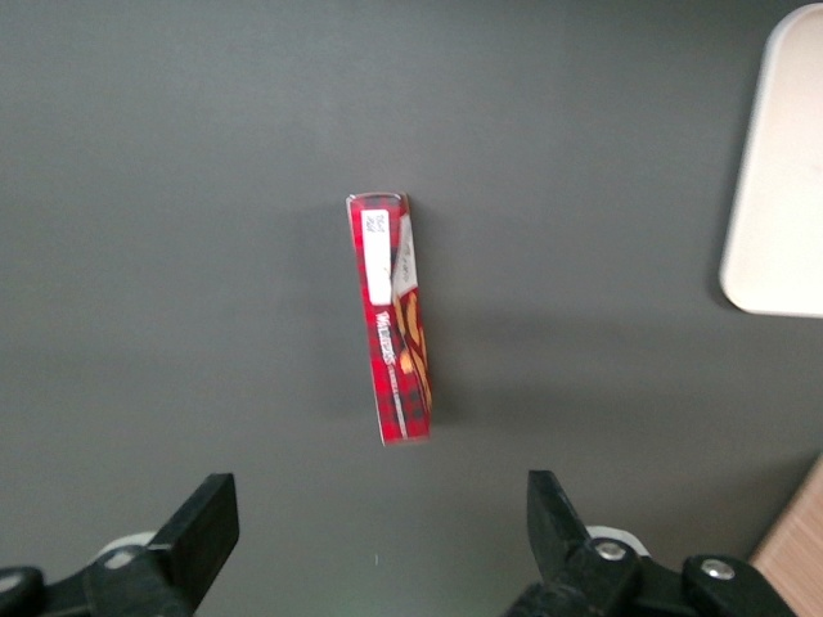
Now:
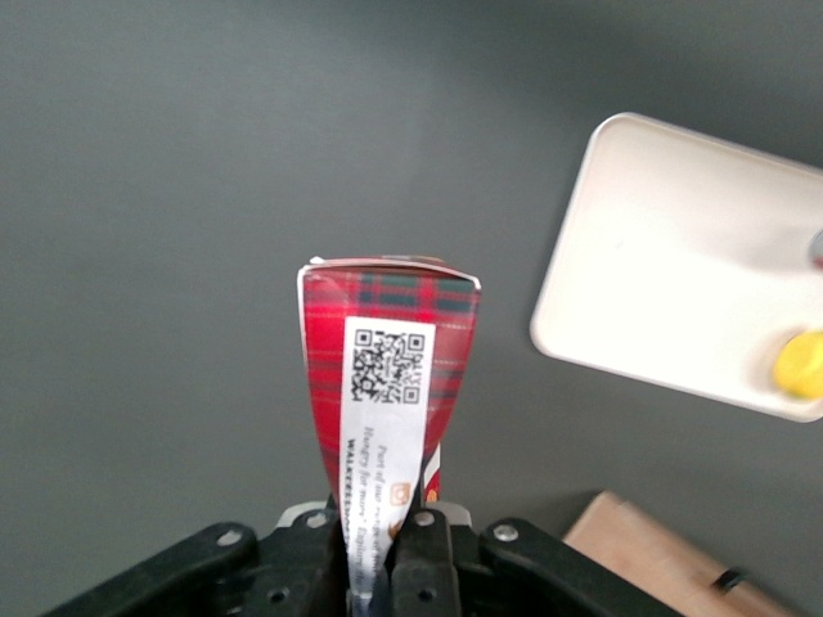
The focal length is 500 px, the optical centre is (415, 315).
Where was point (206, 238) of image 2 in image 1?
[348, 259]
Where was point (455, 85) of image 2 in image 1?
[593, 26]
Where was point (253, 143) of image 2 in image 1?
[380, 146]
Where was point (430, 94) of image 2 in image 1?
[564, 44]
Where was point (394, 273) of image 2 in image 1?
moved
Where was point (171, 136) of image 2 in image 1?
[294, 160]
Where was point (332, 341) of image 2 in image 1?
moved
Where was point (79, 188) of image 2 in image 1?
[213, 234]
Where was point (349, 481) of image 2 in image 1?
moved
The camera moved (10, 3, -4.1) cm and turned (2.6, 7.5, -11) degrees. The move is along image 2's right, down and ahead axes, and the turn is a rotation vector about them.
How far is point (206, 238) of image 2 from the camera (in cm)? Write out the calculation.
Match in image 1: (348, 259)
Lens distortion: small
Without the rotation = (348, 259) rotated by (-2.6, -7.5, 11) degrees = (291, 262)
Parallax in x = 291 − 206 = 85 px
Pixels from centre = 291 − 415 = -124 px
Depth = (focal length × move right − pixels from centre × move ahead) / parallax = (500 × 10 − (-124) × (-4.1)) / 85 = (5000 − 508.4) / 85 = 4491.6 / 85 = 52.8 cm
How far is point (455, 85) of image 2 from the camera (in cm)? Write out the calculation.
Match in image 1: (593, 26)
Lens distortion: small
Without the rotation = (593, 26) rotated by (-2.6, -7.5, 11) degrees = (565, 97)
Parallax in x = 565 − 455 = 110 px
Pixels from centre = 565 − 415 = 150 px
Depth = (focal length × move right − pixels from centre × move ahead) / parallax = (500 × 10 − 150 × (-4.1)) / 110 = (5000 − (-615)) / 110 = 5615 / 110 = 51.0 cm
